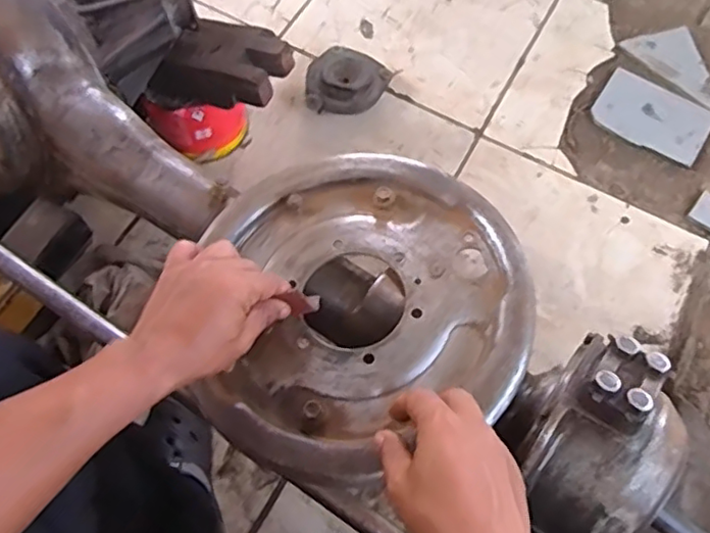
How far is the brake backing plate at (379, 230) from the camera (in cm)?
54.2
